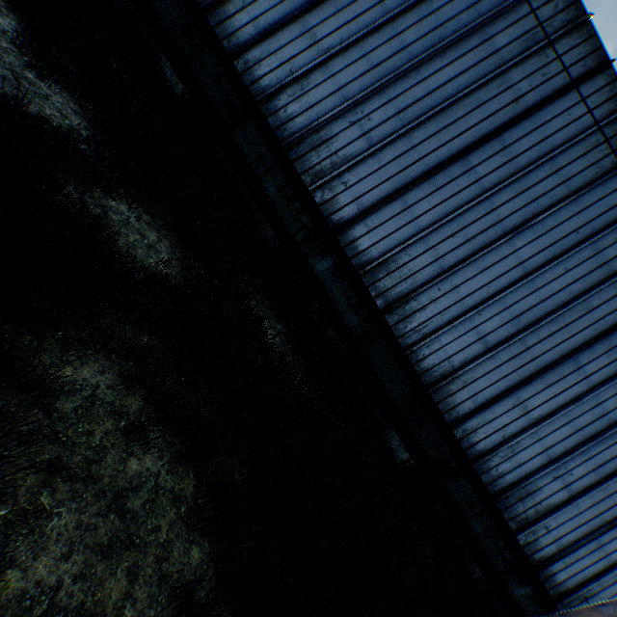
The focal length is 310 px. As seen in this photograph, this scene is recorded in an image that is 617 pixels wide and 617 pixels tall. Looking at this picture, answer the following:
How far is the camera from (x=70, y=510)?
2207 mm

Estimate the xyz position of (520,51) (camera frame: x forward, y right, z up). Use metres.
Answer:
(9.11, 6.25, 7.59)

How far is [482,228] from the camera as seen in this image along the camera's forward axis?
9469mm

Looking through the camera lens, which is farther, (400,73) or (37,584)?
(400,73)

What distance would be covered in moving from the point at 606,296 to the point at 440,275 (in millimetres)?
5396

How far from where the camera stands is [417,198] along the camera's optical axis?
30.7 feet

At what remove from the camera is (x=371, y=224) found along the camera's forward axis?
30.7 feet

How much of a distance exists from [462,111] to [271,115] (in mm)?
5672

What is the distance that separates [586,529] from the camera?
10.3m

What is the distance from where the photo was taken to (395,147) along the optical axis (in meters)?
9.21

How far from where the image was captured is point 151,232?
16.1ft

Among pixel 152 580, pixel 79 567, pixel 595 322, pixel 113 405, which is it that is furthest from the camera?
pixel 595 322

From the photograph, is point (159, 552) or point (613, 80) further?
point (613, 80)

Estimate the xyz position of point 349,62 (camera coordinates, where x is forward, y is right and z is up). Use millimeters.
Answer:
(8984, 1193, 7173)

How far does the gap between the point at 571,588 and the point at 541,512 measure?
301cm

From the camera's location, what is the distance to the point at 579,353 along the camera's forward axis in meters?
9.73

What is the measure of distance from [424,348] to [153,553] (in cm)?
872

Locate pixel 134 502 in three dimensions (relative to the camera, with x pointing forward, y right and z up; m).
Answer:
(2.61, -1.47, -1.64)

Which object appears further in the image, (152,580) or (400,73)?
(400,73)

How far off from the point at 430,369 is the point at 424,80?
8.69m

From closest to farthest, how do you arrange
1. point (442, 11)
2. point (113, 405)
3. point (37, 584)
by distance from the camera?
point (37, 584)
point (113, 405)
point (442, 11)

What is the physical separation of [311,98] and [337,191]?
275 cm

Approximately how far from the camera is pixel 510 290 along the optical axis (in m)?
9.52
